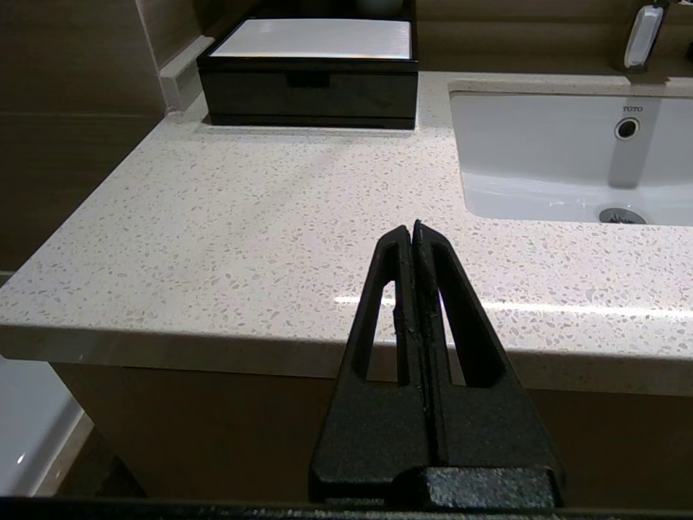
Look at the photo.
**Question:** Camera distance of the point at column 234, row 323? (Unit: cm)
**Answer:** The point at column 234, row 323 sits about 29.4 cm away.

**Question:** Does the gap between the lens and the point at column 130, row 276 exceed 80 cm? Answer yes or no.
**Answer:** no

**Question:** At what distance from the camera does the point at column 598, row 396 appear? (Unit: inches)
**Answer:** Approximately 11.7 in.

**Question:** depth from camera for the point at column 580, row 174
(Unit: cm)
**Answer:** Maybe 63.8 cm.

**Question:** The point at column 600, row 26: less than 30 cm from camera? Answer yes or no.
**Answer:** no

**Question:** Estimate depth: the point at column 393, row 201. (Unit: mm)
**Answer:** It's about 389 mm away.

